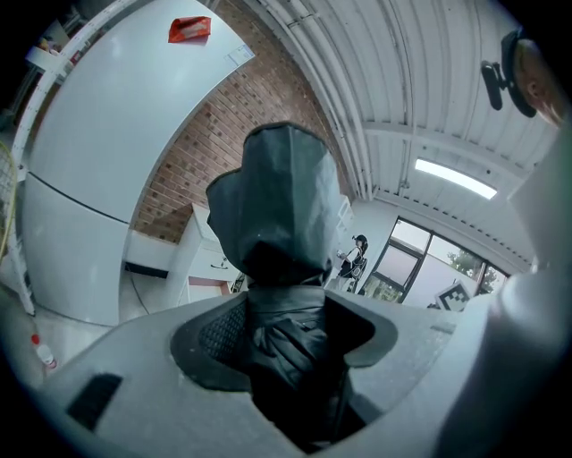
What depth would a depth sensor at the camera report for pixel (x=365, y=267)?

2.31 meters.

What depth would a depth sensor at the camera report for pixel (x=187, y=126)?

0.70 meters.

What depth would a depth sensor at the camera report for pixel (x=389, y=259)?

2.63 meters.

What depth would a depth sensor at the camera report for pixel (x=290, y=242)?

0.08 meters.

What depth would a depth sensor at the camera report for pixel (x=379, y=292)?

2.48 meters.

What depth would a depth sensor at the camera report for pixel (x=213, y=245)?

0.66 meters.

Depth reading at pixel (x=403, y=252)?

2.47 meters.

